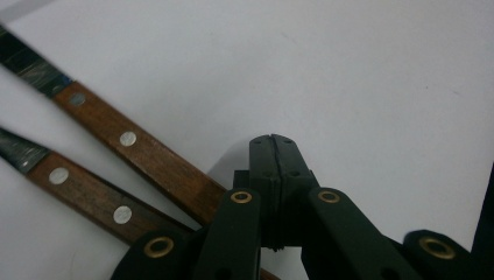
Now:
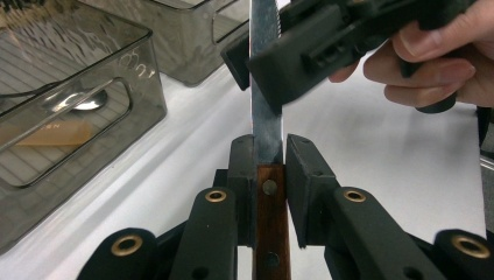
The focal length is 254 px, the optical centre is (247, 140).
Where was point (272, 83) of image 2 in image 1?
moved
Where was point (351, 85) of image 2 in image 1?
out of view
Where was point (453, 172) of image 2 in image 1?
out of view
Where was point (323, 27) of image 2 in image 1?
moved
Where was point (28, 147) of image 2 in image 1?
out of view
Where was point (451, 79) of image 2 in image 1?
out of view
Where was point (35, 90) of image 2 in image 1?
out of view
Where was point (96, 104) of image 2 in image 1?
out of view
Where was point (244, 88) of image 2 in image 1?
moved
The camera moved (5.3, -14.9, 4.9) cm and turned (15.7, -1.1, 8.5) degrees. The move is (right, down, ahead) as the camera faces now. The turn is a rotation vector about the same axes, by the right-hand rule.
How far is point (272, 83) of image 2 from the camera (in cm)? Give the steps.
Match in image 1: it moved, so can't triangulate
Depth by eye ≈ 8.7 cm
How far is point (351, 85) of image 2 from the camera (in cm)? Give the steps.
Match in image 1: out of view, so can't triangulate
Depth by eye ≈ 27.3 cm
